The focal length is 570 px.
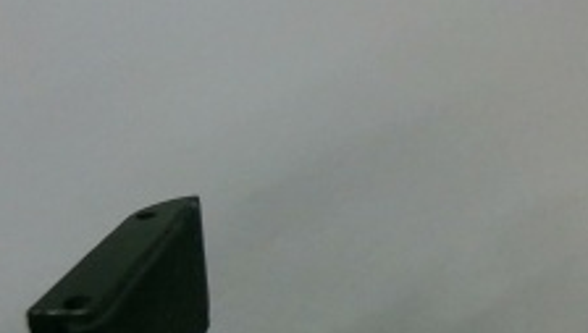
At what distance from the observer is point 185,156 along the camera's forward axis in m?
0.174

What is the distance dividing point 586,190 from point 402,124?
0.055 meters

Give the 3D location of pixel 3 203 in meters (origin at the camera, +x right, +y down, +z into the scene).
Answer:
(-0.082, 0.011, 0.173)

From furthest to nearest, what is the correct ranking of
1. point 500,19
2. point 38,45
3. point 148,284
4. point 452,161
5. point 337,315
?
point 38,45 → point 500,19 → point 452,161 → point 337,315 → point 148,284

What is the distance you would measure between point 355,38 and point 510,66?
0.052 m

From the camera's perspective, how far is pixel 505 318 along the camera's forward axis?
0.426 ft

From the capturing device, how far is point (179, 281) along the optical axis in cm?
8.9

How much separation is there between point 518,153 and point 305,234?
2.54 inches

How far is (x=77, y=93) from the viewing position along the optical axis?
0.196 m

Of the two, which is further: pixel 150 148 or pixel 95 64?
pixel 95 64

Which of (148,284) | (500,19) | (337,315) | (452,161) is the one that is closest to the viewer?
(148,284)

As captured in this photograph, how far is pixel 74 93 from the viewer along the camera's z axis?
19.6 cm

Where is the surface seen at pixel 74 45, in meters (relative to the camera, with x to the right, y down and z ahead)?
(-0.075, -0.042, 0.210)

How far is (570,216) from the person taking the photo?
142mm

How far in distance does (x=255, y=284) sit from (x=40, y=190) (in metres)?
0.073

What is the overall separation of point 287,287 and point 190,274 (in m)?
0.055

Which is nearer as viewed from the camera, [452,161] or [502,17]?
[452,161]

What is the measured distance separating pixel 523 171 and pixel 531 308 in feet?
0.132

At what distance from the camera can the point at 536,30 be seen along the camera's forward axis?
183 mm

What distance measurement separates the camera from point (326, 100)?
0.586ft

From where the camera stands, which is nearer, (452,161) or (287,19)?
(452,161)

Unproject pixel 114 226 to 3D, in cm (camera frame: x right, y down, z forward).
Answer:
(-4.9, 1.7, 16.3)

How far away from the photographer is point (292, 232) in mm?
153
